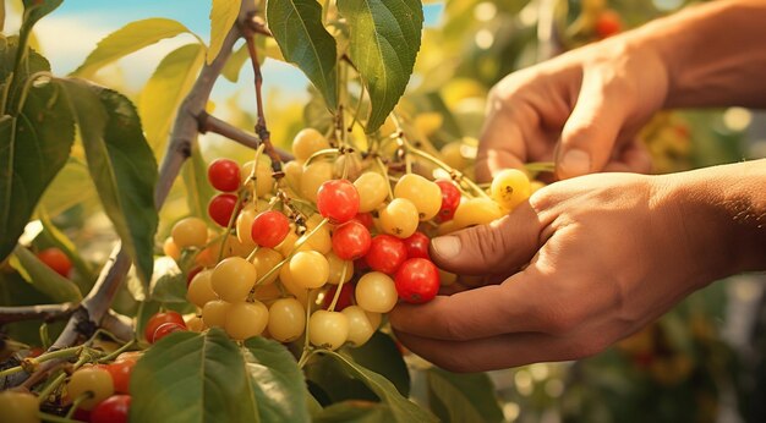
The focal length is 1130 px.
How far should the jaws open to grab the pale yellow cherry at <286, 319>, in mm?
19 millimeters
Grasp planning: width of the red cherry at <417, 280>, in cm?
That'd be about 2.0 centimeters.
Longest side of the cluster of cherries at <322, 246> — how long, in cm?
Best guess, 18.4 centimeters.
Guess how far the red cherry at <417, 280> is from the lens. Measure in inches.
Somewhere near 20.2 inches.
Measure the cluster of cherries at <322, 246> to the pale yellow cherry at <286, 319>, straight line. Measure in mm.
37 millimeters or so.
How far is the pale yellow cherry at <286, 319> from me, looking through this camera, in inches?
Around 19.7 inches.
